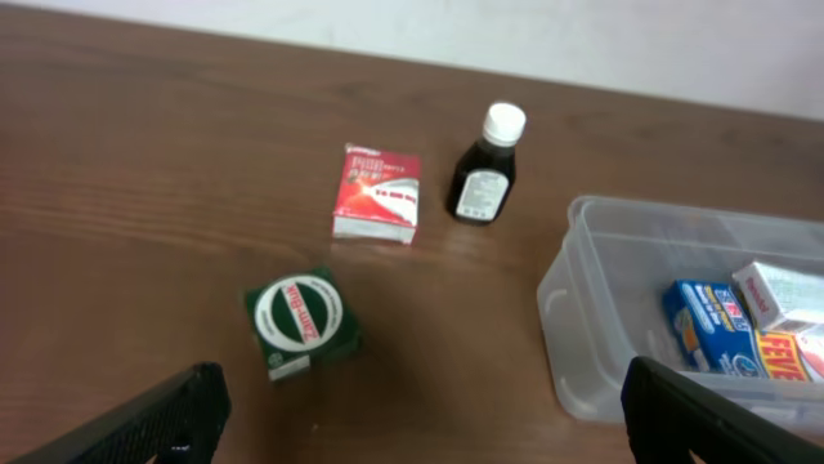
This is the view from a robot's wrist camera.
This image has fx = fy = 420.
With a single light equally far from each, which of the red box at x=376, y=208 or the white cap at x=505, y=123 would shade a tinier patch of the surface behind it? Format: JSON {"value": "the white cap"}
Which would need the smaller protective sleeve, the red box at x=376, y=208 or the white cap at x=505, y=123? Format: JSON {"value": "the white cap"}
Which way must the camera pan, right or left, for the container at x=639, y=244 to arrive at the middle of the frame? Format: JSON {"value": "right"}
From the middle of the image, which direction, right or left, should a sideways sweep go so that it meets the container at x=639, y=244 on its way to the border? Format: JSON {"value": "right"}
